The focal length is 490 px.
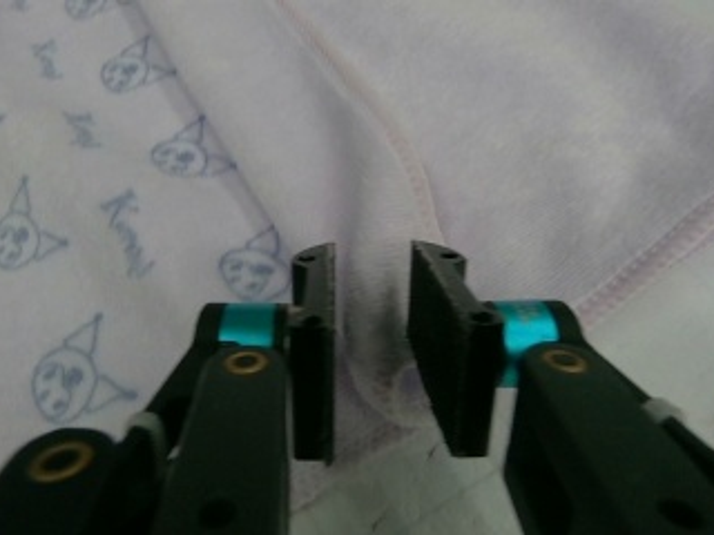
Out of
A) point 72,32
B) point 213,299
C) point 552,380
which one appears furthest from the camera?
point 72,32

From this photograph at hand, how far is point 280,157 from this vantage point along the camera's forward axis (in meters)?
0.141

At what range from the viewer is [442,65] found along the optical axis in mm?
156

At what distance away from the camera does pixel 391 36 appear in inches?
6.51

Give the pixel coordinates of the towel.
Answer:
[545,114]

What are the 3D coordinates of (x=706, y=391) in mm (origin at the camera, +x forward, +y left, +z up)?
(110, -75, -27)

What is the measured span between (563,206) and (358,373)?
74 millimetres

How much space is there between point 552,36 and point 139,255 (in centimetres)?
14.5

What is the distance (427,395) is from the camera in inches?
3.70

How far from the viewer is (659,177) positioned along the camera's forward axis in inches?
5.28

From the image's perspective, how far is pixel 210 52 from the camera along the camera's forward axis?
16.8cm

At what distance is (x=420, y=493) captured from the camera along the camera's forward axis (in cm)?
8.8

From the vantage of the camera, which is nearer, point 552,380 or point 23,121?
point 552,380

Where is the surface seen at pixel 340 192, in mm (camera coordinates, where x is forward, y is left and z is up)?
(129, 5, 20)

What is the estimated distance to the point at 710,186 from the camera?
131 mm

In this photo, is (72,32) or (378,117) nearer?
(378,117)

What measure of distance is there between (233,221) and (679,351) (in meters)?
0.112
